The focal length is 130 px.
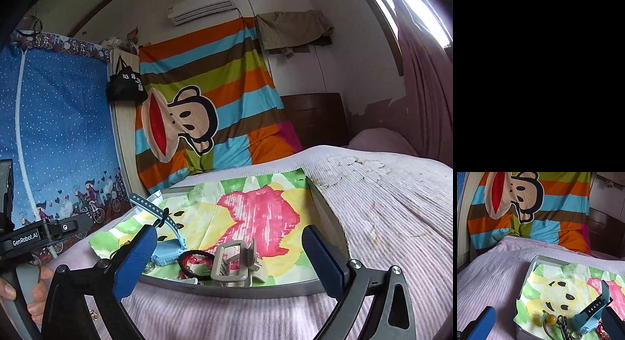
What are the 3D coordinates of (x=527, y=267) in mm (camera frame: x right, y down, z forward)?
(-34, 28, 326)

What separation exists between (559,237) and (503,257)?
841mm

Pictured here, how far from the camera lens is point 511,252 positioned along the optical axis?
45.5cm

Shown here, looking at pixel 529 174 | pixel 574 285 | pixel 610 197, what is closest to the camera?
pixel 574 285

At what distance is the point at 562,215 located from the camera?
1.293 metres

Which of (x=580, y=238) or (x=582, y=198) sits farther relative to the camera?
(x=582, y=198)

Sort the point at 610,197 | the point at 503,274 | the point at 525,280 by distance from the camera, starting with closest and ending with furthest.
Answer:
1. the point at 525,280
2. the point at 503,274
3. the point at 610,197

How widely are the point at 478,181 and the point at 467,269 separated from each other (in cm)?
110.8

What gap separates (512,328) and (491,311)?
0.286 feet

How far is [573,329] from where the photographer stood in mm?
188

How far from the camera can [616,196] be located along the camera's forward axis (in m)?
1.398

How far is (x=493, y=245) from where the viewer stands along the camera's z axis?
3.645ft

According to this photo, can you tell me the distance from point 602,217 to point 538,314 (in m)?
1.630

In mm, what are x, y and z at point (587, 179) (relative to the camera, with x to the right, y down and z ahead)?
(547, -970, 1301)

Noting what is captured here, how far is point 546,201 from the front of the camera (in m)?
1.308

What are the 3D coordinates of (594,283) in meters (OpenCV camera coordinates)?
(0.155, 0.076, 0.335)

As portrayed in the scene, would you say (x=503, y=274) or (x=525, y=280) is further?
(x=503, y=274)

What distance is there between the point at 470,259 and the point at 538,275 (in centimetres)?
123.6

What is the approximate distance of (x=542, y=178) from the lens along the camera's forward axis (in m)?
1.284

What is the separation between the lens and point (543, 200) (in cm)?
130.7

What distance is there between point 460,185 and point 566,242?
107.3 cm

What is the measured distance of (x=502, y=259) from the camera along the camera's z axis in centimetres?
38.4

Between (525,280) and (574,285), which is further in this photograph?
(574,285)
